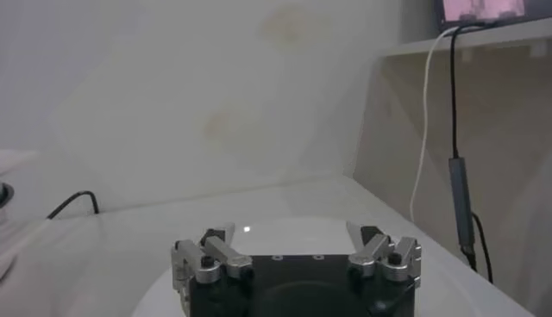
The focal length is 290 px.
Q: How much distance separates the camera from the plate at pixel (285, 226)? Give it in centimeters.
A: 41.5
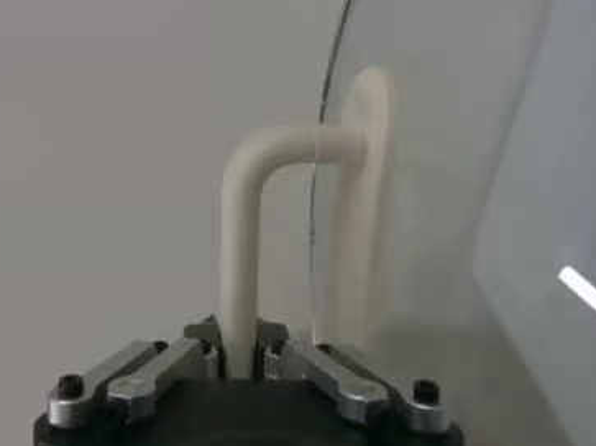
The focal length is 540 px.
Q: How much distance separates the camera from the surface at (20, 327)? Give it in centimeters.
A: 70.3
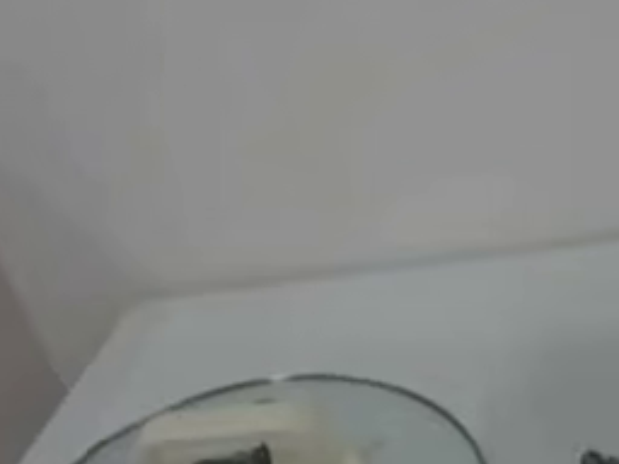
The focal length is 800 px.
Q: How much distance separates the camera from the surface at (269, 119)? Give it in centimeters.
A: 73.1
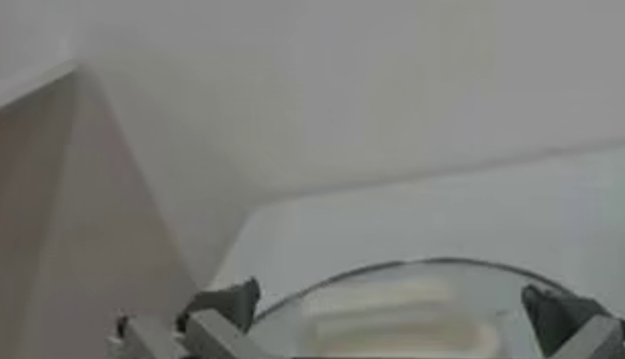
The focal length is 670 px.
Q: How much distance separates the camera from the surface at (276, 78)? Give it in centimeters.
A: 73.9
